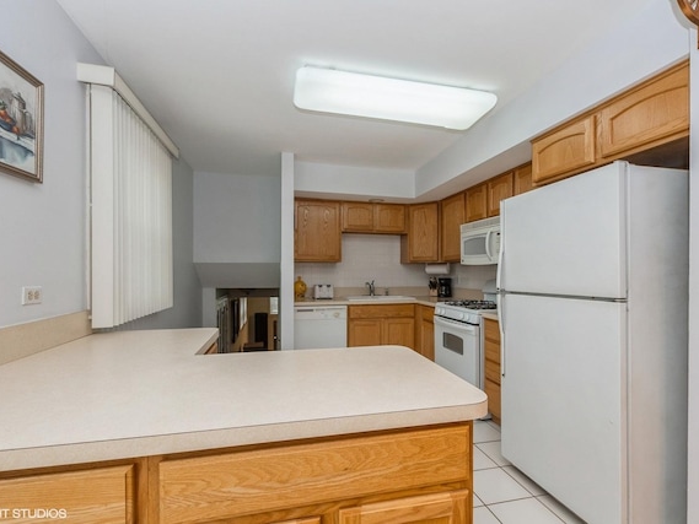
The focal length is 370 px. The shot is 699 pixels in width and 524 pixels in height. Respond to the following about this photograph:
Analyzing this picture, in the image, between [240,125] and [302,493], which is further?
[240,125]

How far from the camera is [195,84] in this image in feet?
7.54

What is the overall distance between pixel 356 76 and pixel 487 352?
2185 millimetres

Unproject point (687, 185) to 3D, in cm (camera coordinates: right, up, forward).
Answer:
(148, 33, 158)

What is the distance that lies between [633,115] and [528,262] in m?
0.83

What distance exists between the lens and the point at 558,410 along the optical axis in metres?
1.83

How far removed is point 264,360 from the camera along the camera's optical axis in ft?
4.34

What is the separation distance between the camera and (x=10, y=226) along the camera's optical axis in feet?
4.46

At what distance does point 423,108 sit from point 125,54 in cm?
166

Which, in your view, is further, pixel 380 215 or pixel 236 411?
pixel 380 215

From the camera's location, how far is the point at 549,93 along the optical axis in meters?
2.13

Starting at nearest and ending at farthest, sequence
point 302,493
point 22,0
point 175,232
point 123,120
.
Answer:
point 302,493 < point 22,0 < point 123,120 < point 175,232

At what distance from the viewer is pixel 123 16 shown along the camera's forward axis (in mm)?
1712

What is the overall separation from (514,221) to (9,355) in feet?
7.91

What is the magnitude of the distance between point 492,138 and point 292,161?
72.2 inches

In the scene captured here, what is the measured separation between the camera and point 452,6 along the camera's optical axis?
1.61 m

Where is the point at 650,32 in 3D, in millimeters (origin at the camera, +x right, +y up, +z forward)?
(1308, 998, 1577)

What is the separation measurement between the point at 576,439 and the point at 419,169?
302cm

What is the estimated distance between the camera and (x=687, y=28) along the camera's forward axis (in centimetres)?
136

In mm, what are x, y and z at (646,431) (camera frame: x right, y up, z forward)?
(1254, -714, 1531)

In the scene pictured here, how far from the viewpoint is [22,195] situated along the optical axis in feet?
4.66

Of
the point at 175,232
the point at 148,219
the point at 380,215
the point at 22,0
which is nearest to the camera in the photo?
the point at 22,0

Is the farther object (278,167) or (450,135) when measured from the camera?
(278,167)
